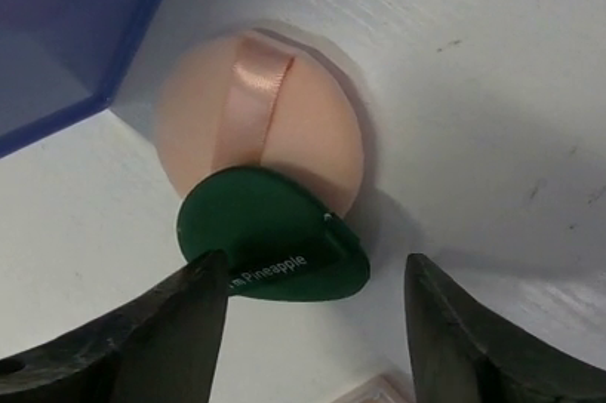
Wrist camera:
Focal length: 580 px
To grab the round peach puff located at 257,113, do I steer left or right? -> left
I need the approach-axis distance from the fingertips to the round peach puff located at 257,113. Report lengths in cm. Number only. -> 2.3
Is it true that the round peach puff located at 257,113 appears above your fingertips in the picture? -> yes
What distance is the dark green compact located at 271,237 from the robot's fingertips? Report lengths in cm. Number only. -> 1.5
